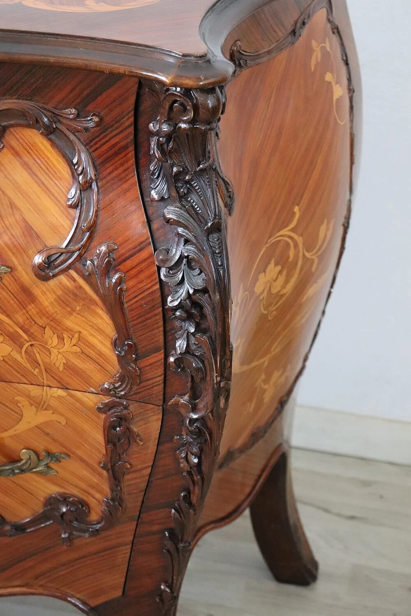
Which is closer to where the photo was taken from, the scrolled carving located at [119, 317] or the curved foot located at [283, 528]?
Going with the scrolled carving.
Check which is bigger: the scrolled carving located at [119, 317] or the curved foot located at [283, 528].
the curved foot
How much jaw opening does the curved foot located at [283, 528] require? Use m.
I'd put it at 0.1 metres.
